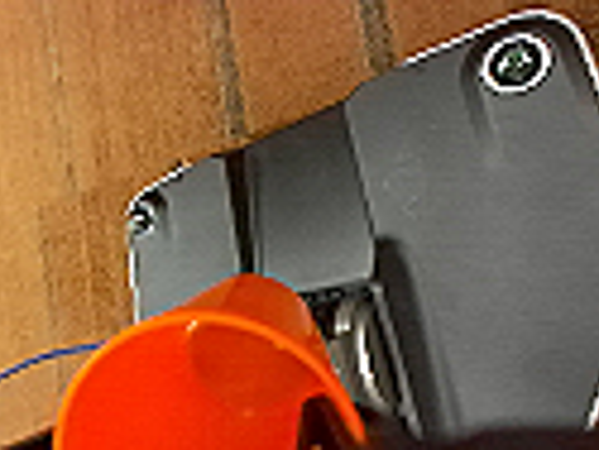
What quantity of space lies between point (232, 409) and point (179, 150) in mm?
914

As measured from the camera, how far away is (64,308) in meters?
1.295

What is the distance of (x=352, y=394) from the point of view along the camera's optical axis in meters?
0.379

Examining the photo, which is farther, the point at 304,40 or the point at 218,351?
the point at 304,40

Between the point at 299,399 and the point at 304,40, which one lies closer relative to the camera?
the point at 299,399

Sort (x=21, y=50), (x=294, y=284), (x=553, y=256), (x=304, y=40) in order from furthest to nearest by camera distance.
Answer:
(x=21, y=50)
(x=304, y=40)
(x=294, y=284)
(x=553, y=256)

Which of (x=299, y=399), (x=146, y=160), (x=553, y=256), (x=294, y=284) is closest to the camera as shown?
(x=299, y=399)

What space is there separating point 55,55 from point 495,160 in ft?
4.203

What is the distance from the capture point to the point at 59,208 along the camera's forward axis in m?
1.258

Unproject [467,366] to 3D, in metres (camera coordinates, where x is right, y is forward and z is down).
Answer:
(0.160, 0.428, 0.136)

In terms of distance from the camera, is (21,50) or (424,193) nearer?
(424,193)

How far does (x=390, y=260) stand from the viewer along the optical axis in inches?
18.13

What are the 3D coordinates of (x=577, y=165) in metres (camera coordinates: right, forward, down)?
(0.243, 0.400, -0.053)

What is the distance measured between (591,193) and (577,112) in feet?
0.240

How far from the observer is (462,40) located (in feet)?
1.492

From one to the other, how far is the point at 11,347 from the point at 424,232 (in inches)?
62.67

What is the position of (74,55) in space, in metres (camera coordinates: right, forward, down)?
(-0.637, 1.180, -0.483)

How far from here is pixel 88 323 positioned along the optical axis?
1.238 m

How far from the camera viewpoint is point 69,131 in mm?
1213

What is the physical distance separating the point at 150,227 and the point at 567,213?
53.6cm

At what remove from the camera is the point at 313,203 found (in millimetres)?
564

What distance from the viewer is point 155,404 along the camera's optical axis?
14.0 centimetres

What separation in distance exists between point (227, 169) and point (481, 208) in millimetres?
335
